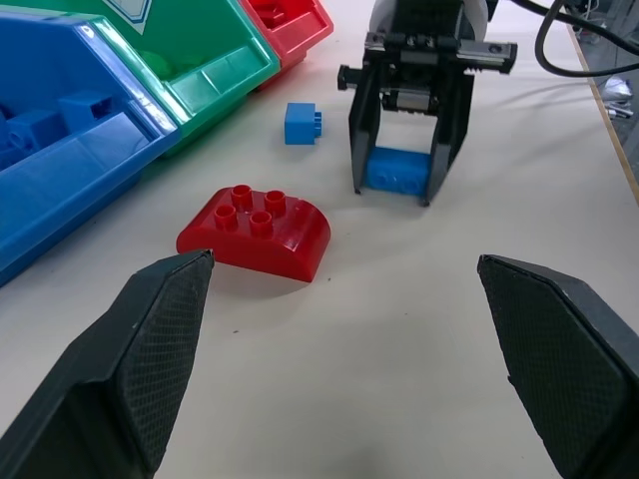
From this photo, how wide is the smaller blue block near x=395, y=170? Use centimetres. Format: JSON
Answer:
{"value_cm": 2.2}
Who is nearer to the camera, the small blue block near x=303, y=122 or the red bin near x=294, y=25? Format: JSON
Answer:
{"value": "small blue block"}
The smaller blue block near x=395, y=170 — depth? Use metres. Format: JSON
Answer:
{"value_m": 0.199}
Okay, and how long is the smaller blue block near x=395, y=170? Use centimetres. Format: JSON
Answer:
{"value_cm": 3.1}
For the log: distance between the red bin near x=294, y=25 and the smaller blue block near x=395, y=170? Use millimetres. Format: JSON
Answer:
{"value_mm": 179}
